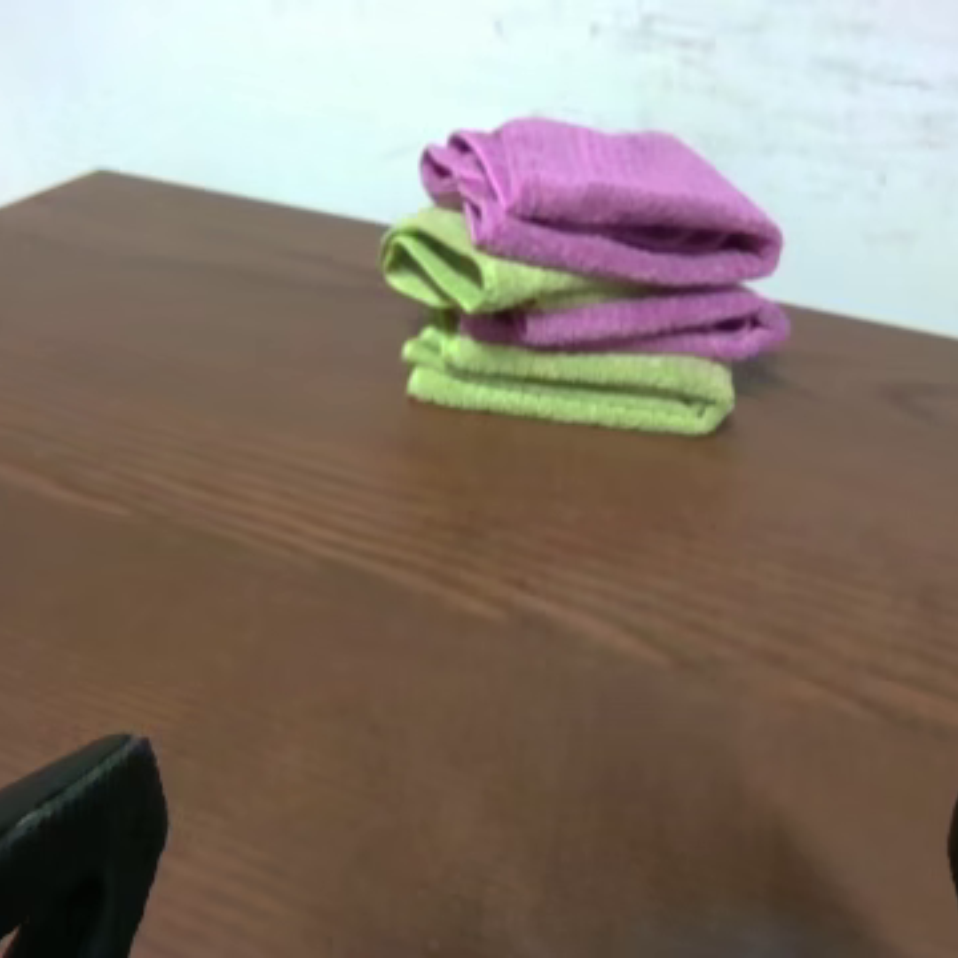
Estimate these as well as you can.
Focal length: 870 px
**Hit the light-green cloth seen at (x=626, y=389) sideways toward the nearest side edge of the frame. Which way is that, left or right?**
right

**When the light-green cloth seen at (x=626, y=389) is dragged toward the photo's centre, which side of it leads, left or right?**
left

